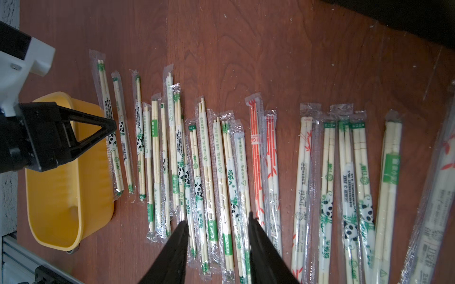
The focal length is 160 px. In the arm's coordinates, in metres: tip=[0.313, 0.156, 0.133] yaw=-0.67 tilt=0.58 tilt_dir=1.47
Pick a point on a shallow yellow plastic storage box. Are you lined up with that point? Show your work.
Shallow yellow plastic storage box: pixel (70, 201)
Spot straight below the gripper: (253, 184)
Error right in the picture ≈ -0.394 m
Error up in the picture ≈ -0.070 m
Picture right, in the arm's axes = (cos(yaw), sin(yaw)) = (cos(-0.67), sin(-0.67)) = (0.784, -0.621)
Picture up, in the arm's axes = (-sin(yaw), cos(yaw)) = (0.621, 0.784)
Move = error right × picture right + error up × picture up = -0.394 × (0.784, -0.621) + (-0.070) × (0.621, 0.784) = (-0.352, 0.190) m
Goal = tip + move = (0.313, 0.156) + (-0.352, 0.190) = (-0.039, 0.346) m
Length of the move = √((-0.352)² + 0.190²) = 0.400 m
Lined up (within 0.02 m)? 0.400 ≥ 0.02, so no
